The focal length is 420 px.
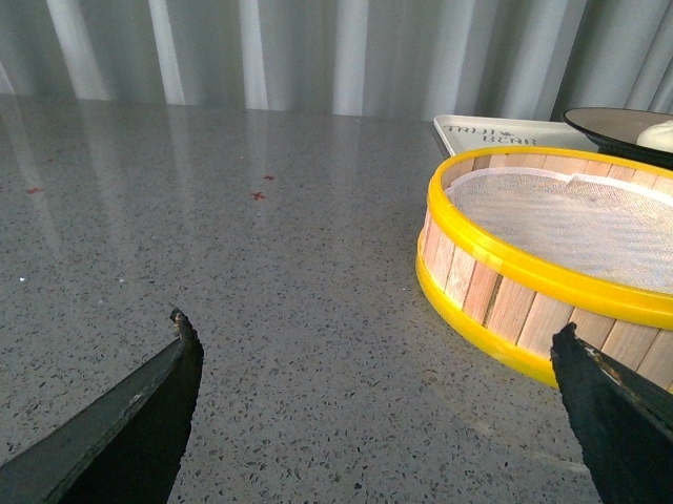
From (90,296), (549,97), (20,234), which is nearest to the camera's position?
(90,296)

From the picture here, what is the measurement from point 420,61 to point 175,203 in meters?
0.49

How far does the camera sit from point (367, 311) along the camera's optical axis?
27.2 centimetres

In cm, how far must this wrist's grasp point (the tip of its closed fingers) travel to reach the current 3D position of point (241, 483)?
11.3

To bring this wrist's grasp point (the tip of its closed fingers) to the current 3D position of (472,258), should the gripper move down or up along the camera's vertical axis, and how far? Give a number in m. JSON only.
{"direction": "up", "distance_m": 0.021}

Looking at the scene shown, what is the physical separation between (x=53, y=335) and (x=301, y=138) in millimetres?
431

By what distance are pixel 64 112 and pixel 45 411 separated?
62.3 centimetres

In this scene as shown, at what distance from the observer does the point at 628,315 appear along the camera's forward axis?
18.9 centimetres

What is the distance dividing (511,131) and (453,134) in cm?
10.2

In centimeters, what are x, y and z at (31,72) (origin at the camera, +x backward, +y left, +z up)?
(-72.0, 52.9, 32.2)

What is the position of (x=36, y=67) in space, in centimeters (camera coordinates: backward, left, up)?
(-72.0, 52.0, 33.1)

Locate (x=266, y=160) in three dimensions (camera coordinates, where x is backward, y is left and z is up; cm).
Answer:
(-50.9, 8.5, 11.9)

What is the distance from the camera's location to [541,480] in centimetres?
18.0

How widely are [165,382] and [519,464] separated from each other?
0.561ft

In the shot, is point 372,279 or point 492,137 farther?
point 492,137

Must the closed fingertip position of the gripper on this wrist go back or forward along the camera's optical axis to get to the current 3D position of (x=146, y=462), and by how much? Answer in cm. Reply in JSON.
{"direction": "back", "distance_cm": 2.6}

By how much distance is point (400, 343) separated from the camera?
0.25 meters

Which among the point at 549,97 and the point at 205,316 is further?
the point at 549,97

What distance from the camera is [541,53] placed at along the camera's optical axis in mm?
641

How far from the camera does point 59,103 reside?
0.71 metres

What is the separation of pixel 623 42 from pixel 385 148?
16.10 inches

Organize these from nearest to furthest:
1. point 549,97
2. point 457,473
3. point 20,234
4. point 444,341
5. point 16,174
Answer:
1. point 457,473
2. point 444,341
3. point 20,234
4. point 16,174
5. point 549,97

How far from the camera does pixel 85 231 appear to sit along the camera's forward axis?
1.127ft

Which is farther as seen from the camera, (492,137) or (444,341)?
(492,137)

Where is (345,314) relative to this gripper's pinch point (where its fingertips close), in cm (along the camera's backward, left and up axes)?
(-16.6, 0.3, -1.4)

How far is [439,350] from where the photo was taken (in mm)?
245

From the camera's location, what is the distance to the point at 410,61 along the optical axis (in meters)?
0.68
